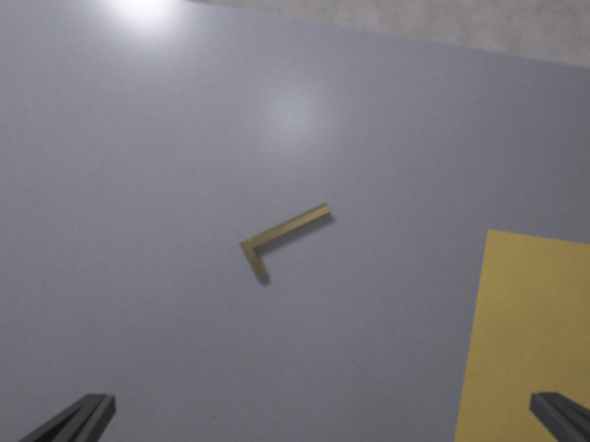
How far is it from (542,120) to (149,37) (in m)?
0.203

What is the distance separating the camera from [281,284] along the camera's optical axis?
203mm

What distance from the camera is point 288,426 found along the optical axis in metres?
0.207

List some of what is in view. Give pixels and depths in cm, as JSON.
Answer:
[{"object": "hex key", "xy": [277, 234], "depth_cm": 19.7}]

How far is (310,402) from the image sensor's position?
207 mm

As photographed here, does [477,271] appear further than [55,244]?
Yes

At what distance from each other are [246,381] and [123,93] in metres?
0.152

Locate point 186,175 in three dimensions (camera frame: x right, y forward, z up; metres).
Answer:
(-0.053, 0.197, 0.022)

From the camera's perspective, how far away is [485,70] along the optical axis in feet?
0.687

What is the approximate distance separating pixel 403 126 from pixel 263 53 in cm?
7.9

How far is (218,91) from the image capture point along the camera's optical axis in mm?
197

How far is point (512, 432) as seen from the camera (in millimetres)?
218

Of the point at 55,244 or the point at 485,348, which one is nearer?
the point at 55,244

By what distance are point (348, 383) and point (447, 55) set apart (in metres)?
0.176

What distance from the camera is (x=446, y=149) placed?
0.686ft

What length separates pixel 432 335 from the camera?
0.696ft

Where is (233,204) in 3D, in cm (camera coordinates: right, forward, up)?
(-3.0, 20.0, 0.8)
